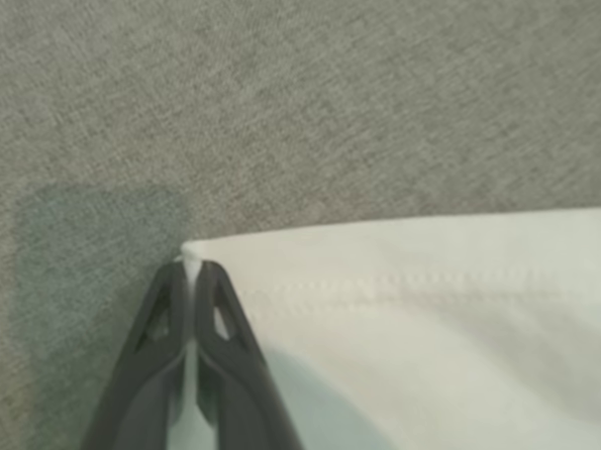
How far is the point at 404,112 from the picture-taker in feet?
0.41

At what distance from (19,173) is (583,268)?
126 millimetres

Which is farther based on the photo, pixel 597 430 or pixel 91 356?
pixel 597 430

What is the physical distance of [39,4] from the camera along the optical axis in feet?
0.36

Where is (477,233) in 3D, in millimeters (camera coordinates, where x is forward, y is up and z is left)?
(121, -2, -38)

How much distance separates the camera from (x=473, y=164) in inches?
4.96

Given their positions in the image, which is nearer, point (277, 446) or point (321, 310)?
point (277, 446)

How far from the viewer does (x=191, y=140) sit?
0.355ft

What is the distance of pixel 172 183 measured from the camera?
0.343 ft

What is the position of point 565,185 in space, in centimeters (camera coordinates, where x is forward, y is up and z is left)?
(13.2, 0.9, -6.0)

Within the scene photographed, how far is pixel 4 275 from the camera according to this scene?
0.295ft

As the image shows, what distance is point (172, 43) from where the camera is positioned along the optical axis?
115mm

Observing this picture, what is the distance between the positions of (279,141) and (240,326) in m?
0.04

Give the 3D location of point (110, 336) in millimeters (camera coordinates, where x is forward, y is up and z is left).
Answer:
(94, -23, 38)

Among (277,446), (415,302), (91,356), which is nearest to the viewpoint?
(277,446)

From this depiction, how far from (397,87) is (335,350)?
0.06m

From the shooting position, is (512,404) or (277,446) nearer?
(277,446)

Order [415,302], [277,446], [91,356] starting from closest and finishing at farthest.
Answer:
[277,446] < [91,356] < [415,302]

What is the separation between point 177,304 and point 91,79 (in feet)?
0.19

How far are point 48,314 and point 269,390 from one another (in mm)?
49

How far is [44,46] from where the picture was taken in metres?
0.11

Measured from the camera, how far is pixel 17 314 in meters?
0.09

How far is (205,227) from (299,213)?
0.02 meters
